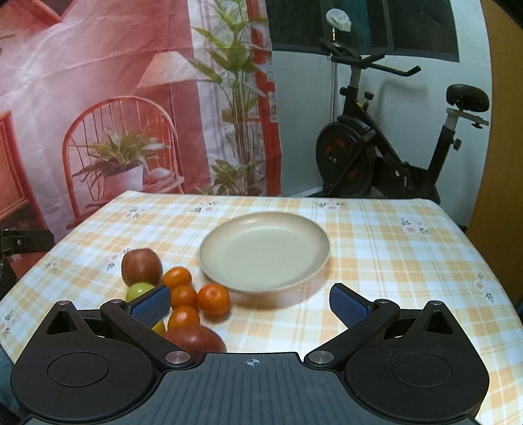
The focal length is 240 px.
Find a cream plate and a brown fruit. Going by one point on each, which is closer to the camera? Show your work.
Cream plate: pixel (258, 251), depth ~ 38.2 cm
Brown fruit: pixel (140, 264), depth ~ 30.3 cm
Compare the depths: 30.3 < 38.2
Closer: brown fruit
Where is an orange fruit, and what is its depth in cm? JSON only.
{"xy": [184, 316], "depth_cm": 25.5}
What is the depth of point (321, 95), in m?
1.437
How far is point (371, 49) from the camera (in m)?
1.164
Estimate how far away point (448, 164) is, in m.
0.948
